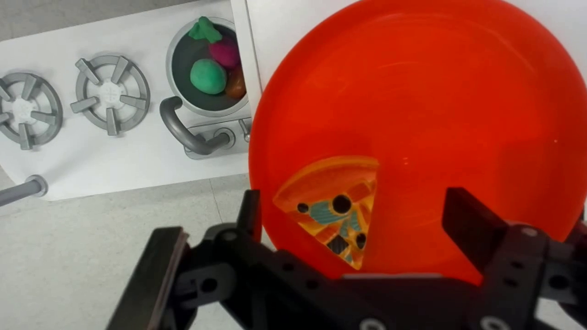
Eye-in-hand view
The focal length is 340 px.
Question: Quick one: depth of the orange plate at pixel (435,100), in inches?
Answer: 7.6

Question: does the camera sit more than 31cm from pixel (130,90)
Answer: Yes.

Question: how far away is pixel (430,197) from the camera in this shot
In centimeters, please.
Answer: 20.6

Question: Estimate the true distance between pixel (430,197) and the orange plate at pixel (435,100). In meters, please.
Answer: 0.059

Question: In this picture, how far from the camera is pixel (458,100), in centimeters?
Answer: 19.2

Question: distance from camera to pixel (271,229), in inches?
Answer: 8.2

